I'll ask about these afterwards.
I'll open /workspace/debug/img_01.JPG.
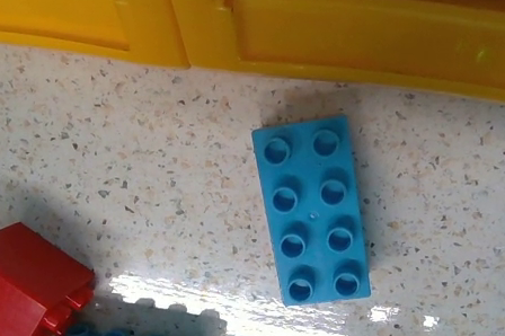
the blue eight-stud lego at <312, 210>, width ~0.031 metres
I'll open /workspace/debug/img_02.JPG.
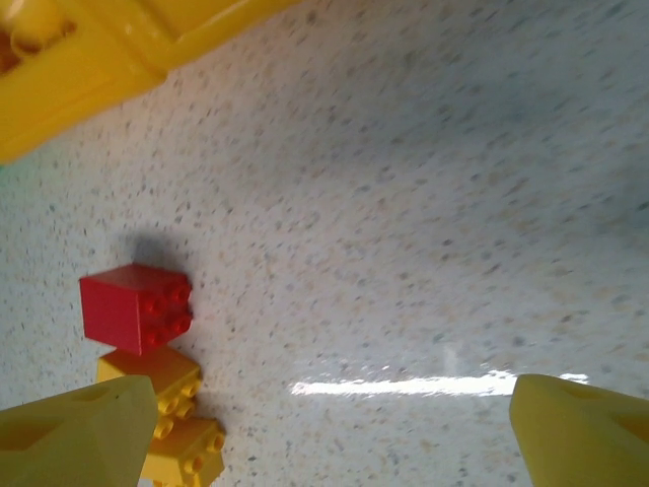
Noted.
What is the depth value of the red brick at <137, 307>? ~0.176 metres
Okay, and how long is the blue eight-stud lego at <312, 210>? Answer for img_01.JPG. ~0.063 metres
